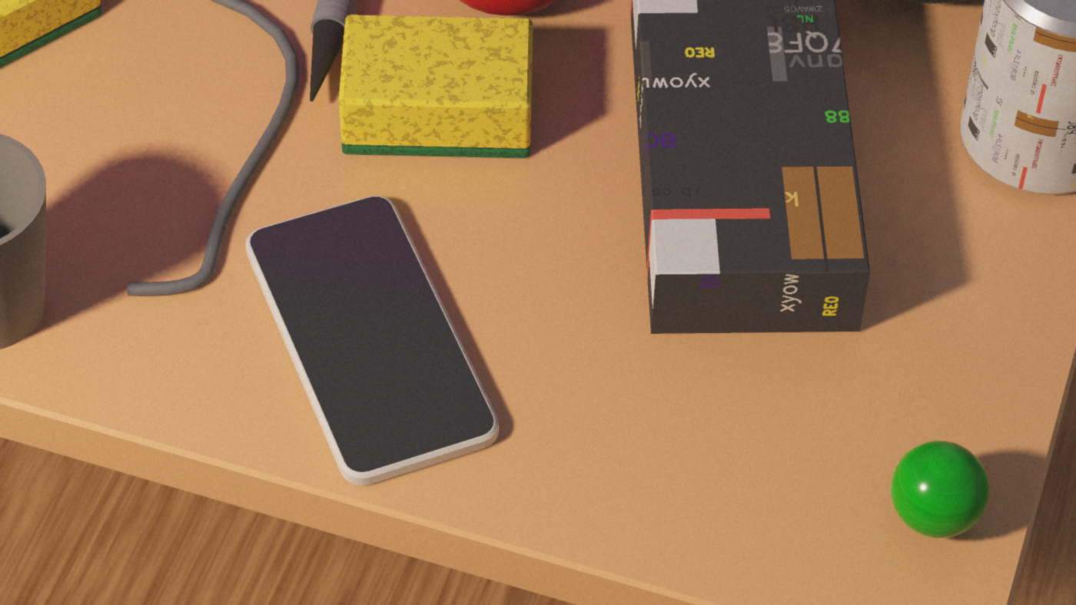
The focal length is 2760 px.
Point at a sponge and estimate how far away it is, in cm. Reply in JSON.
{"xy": [436, 87], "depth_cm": 123.8}
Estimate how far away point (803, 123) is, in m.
1.22
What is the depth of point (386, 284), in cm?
120.4
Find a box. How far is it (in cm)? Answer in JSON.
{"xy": [747, 167], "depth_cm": 120.3}
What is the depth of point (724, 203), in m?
1.19
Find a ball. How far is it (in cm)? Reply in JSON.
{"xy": [939, 489], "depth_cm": 110.7}
